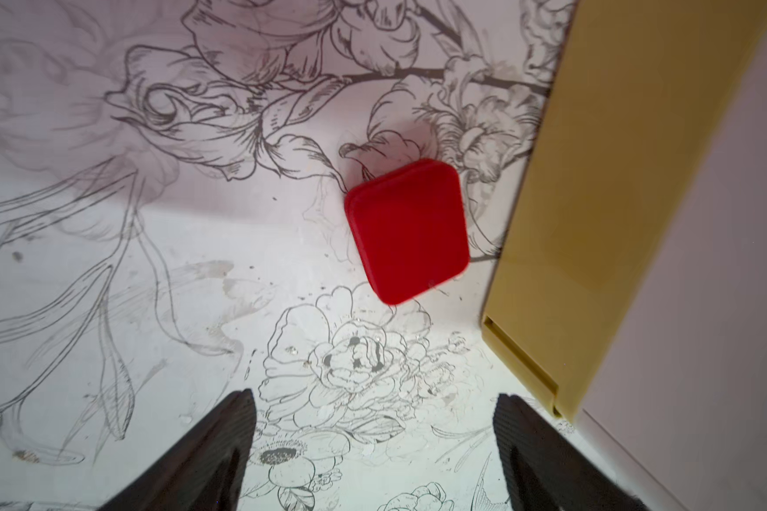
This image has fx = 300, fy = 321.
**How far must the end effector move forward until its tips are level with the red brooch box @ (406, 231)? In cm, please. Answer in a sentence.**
The gripper's remaining advance to be level with the red brooch box @ (406, 231) is 6.3cm.

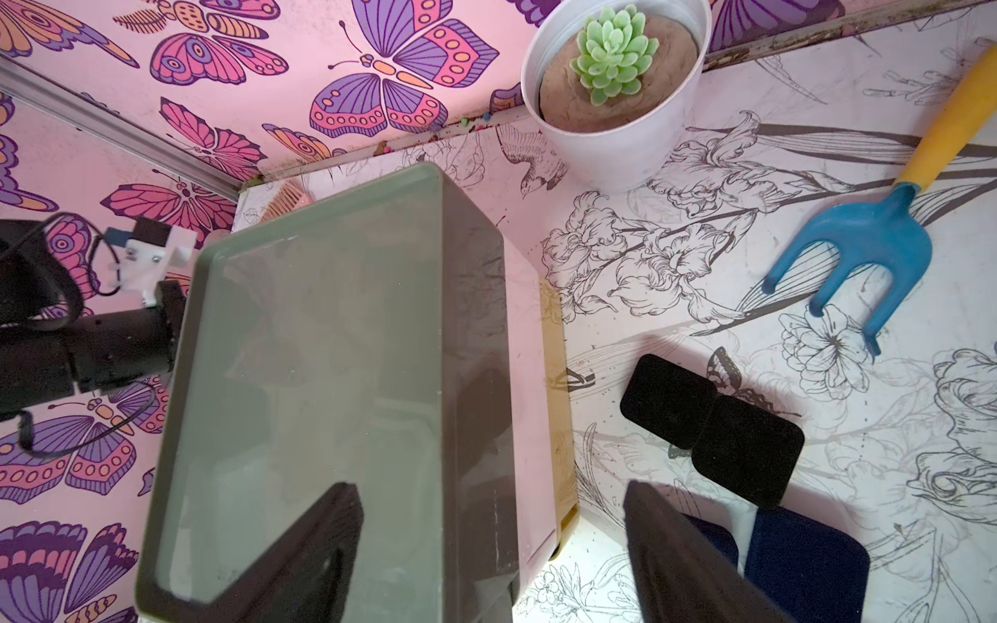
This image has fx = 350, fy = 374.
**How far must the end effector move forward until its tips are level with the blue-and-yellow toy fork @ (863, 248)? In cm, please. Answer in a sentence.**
The gripper's remaining advance to be level with the blue-and-yellow toy fork @ (863, 248) is 18.1cm.

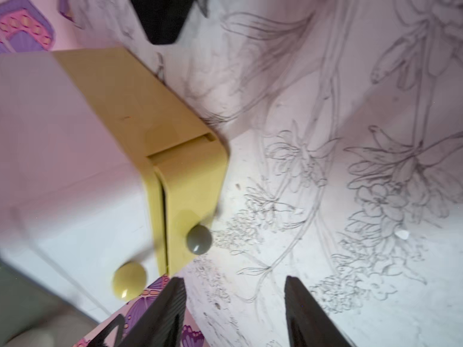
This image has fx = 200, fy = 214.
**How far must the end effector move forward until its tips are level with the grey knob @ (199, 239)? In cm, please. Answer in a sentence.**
The gripper's remaining advance to be level with the grey knob @ (199, 239) is 9.5cm.

